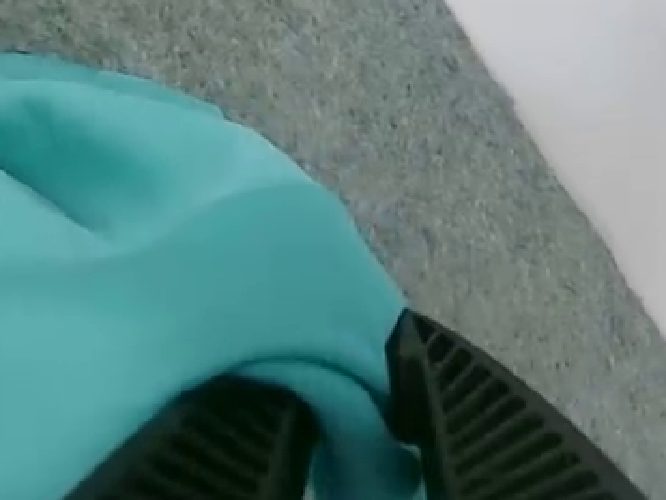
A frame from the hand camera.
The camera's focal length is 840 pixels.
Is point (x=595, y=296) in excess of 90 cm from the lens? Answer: nope
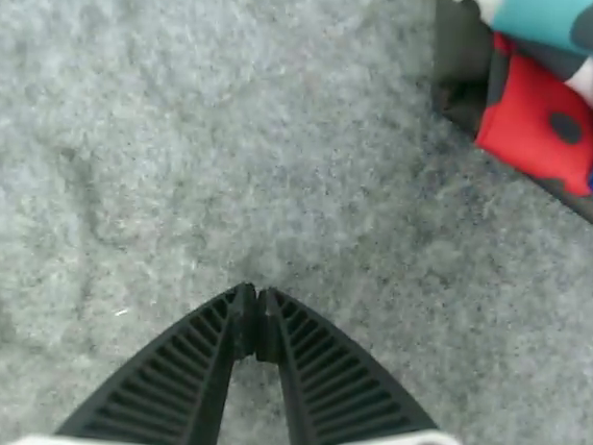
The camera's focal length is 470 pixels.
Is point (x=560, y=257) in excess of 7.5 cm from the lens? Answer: yep
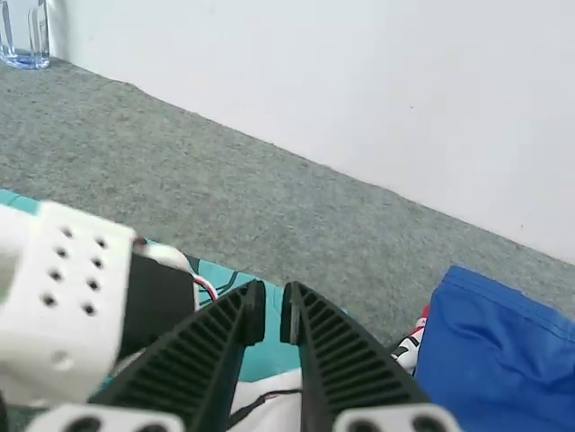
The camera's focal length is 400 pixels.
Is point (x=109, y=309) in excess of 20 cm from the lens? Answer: nope
